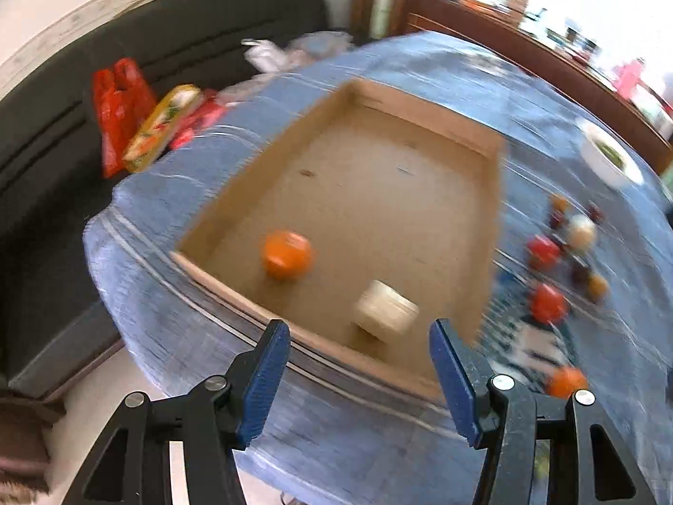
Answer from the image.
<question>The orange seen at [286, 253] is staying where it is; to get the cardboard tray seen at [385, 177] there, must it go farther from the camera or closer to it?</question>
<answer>closer</answer>
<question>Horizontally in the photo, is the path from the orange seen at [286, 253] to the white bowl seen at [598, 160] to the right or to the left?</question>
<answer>right</answer>
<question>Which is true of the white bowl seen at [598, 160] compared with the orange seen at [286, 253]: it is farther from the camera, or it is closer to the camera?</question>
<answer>farther</answer>
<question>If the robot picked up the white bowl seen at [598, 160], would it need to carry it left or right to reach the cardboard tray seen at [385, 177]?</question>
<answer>left</answer>
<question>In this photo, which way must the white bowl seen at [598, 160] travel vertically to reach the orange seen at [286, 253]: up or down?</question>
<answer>down</answer>
